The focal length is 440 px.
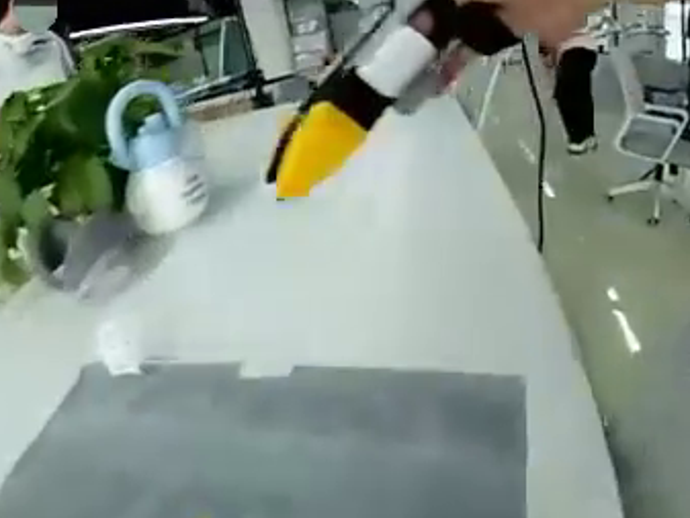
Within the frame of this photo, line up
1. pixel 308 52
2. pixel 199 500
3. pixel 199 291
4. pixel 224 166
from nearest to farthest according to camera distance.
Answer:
pixel 199 500 < pixel 199 291 < pixel 224 166 < pixel 308 52

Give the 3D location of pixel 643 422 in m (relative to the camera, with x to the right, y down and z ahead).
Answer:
(0.865, 0.433, 0.964)

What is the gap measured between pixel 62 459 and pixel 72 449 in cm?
1.1

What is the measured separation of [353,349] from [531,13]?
0.24 meters

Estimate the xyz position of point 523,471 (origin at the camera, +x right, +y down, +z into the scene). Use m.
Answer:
(0.087, 0.101, 0.180)

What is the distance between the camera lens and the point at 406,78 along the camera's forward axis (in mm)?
192

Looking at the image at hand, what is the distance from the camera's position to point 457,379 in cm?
24.4

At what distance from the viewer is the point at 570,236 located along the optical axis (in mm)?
1917

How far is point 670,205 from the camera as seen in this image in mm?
2077

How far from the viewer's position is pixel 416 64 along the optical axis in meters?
0.19

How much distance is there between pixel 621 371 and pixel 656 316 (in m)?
0.38

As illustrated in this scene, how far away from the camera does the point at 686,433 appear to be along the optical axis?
0.89 metres

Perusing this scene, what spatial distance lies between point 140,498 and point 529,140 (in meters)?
3.66

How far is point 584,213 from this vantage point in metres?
2.10

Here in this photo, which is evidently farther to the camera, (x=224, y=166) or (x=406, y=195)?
(x=224, y=166)

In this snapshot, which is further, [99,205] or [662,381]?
[662,381]

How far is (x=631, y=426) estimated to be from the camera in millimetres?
965
